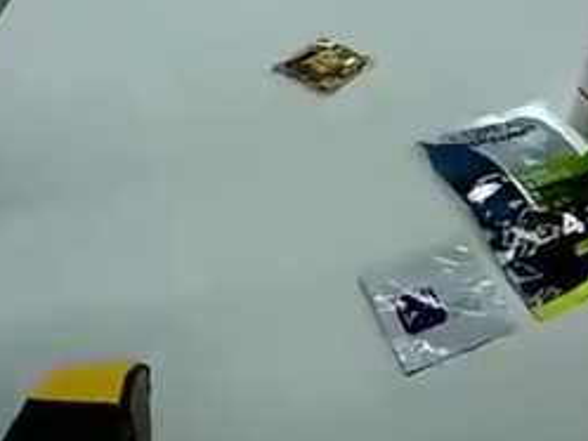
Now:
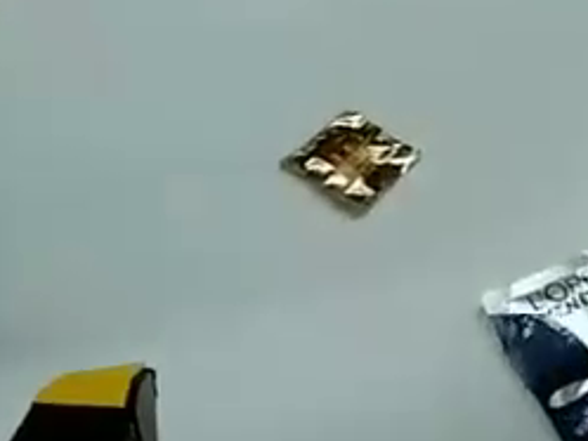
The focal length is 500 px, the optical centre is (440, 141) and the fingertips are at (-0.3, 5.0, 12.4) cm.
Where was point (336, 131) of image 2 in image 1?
[313, 50]
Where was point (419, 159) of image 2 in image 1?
[375, 63]
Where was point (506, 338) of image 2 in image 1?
[433, 157]
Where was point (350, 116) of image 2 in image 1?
[324, 42]
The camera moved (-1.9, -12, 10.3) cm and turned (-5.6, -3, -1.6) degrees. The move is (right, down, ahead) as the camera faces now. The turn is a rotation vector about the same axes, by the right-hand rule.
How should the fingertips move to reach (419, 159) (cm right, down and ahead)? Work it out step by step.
Same point in image 1: (375, 63)
Lens distortion: small
Without the rotation = (375, 63) rotated by (5.6, 3, 1.6) degrees = (403, 11)
Disparity in y = 11 − 159 = -148 px
Pixels from centre = 11 − 141 = -130 px
Depth = (focal length × move down − pixels from centre × move ahead) ÷ disparity = (500 × (-12) − (-130) × 10.3) ÷ (-148) = (-6000 − (-1339)) ÷ (-148) = -4661 ÷ (-148) = 31.5 cm
Right of the camera = (x − centre x) × depth ÷ focal length = (419 − 440) × 31.5 ÷ 500 = -1.3 cm
Down from the camera = (y − centre y) × depth ÷ focal length = (159 − 141) × 31.5 ÷ 500 = 1.1 cm
Offset = (right, down, depth) − fingertips = (-1.3, 1.1, 31.5) − (-0.3, 5.0, 12.4) = (-1.0, -3.9, 19.1) cm
Would closing now pinch that exact spot? no
